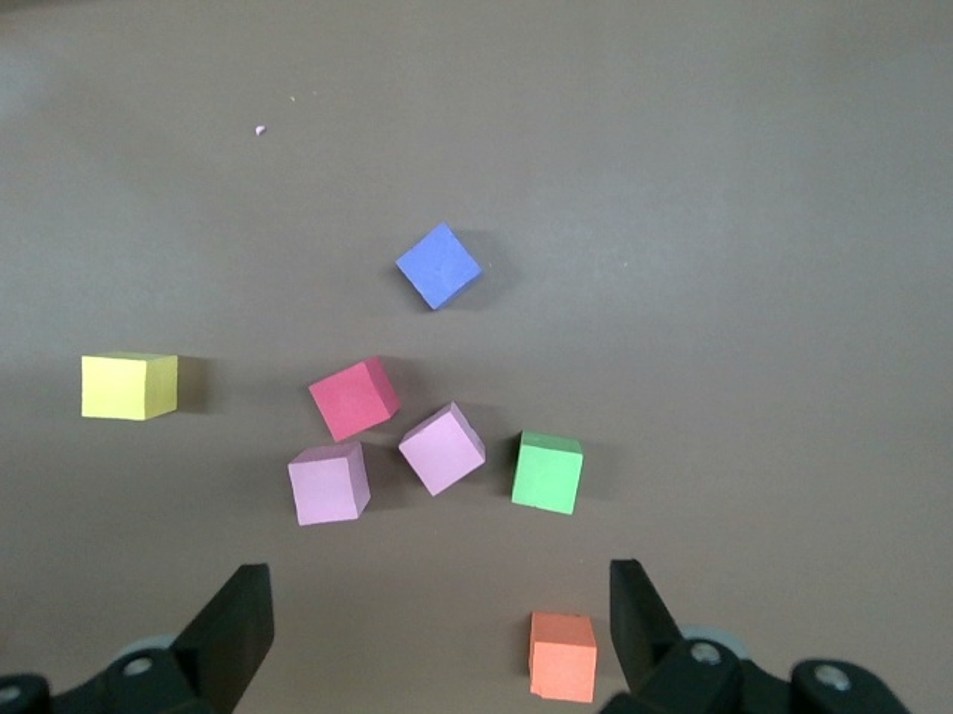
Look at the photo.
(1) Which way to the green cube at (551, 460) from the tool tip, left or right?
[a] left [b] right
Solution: [b] right
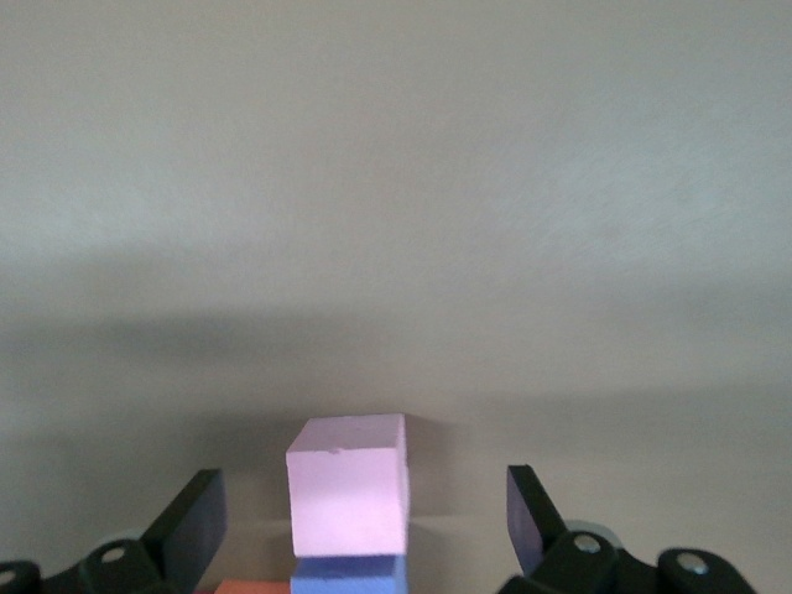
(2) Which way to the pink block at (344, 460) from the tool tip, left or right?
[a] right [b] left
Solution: [b] left
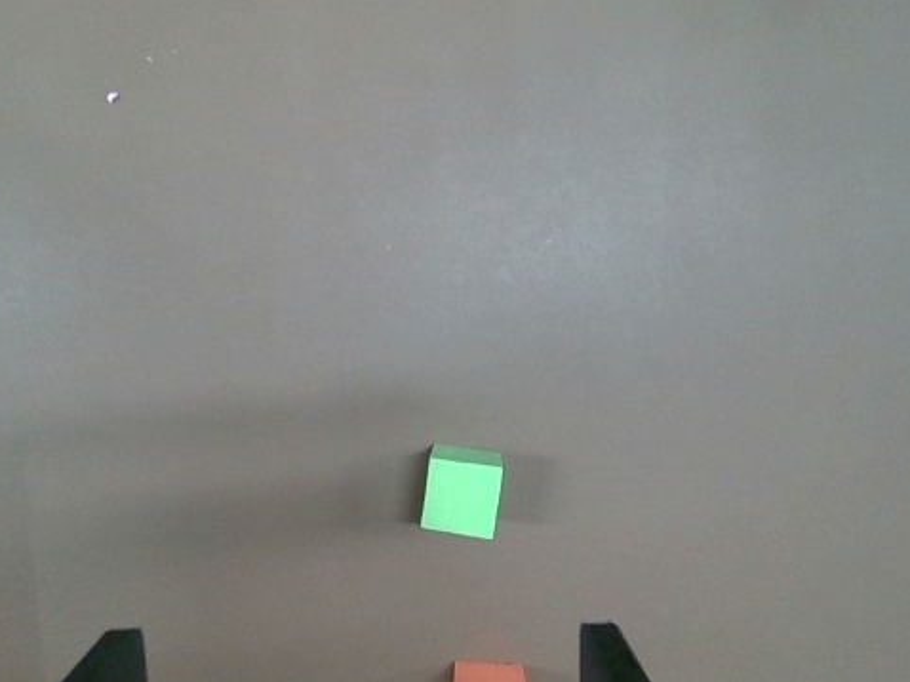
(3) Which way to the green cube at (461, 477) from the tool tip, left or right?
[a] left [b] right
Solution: [b] right
